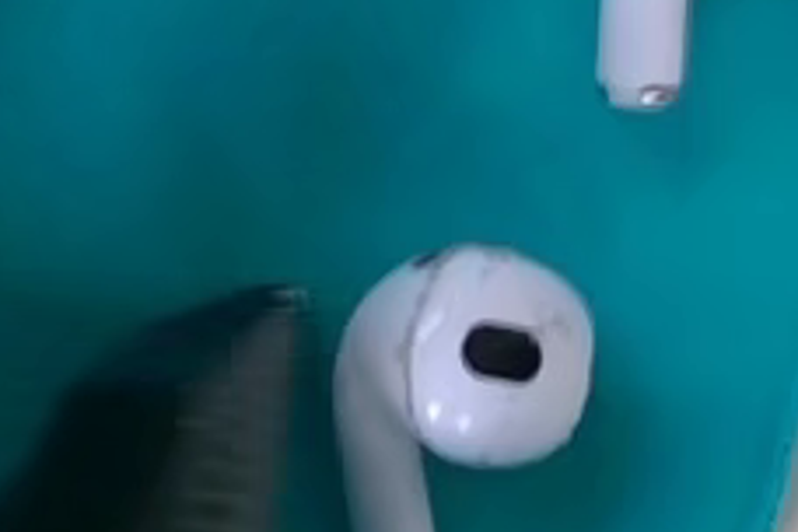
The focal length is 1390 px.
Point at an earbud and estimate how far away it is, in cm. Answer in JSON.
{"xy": [463, 362], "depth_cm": 10.2}
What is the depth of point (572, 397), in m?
0.106
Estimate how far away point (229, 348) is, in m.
0.086
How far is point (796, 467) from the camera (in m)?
0.127
